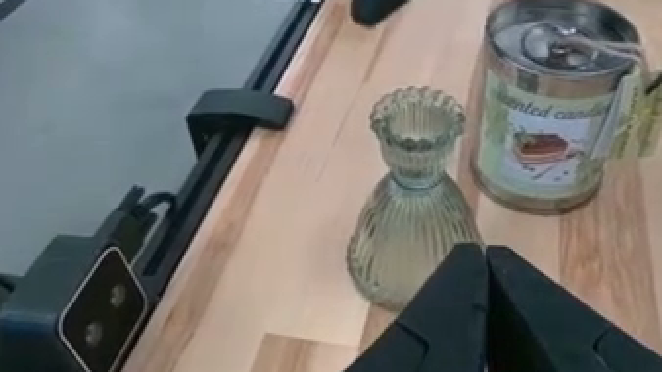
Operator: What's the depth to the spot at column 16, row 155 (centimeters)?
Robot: 178.3 cm
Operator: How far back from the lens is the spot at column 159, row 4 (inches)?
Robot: 92.1 in
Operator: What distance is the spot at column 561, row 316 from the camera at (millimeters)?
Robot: 73 mm
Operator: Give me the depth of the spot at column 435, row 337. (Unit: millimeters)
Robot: 70 mm
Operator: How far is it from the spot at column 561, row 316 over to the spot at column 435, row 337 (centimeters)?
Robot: 1.6 cm
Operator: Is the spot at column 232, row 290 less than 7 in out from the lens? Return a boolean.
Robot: false
